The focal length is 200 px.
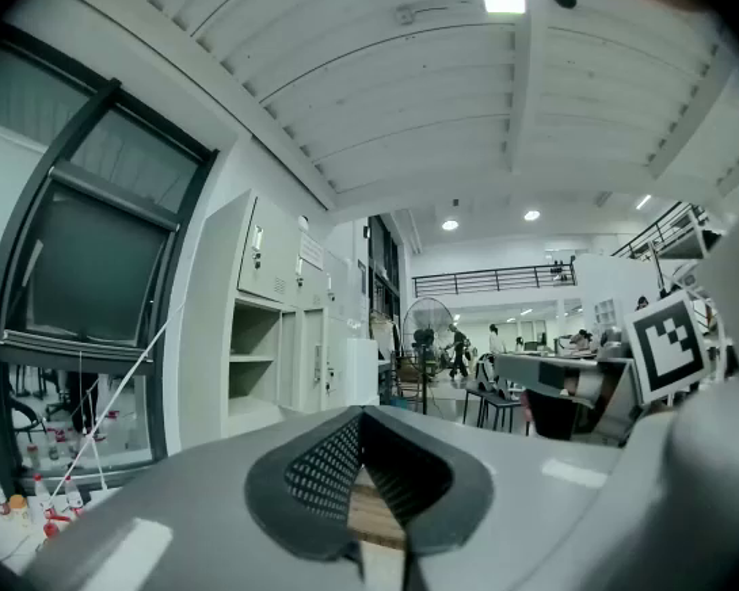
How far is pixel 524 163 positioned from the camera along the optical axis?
1430 millimetres

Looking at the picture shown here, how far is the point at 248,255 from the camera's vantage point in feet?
2.317

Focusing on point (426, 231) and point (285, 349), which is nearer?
point (285, 349)

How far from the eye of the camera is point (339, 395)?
1.225m

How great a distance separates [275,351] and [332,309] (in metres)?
0.514

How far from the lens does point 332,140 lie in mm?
1562

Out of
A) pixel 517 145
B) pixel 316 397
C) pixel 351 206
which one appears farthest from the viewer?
pixel 351 206

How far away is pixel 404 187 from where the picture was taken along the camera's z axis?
190.5cm

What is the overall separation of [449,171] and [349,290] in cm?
151.9

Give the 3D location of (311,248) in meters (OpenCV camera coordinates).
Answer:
(-0.327, -0.267, 1.121)

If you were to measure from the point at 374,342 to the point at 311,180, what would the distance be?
1.641 metres

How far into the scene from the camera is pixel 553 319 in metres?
4.854

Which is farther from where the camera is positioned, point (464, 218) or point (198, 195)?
point (464, 218)

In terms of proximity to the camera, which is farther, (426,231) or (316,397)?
(426,231)

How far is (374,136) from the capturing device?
1.533 metres

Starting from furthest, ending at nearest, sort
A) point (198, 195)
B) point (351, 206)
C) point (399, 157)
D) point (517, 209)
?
point (517, 209), point (351, 206), point (399, 157), point (198, 195)

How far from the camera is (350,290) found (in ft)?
5.399

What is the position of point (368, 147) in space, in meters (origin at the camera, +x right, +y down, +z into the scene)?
(-0.007, -1.343, 1.644)

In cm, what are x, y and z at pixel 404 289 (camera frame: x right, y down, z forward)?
(109.9, -19.8, 633.9)

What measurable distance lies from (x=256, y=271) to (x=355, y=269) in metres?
1.168

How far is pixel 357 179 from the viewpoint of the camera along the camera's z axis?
6.674ft

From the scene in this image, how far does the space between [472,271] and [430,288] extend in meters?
1.431

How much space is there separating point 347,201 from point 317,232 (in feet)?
1.617
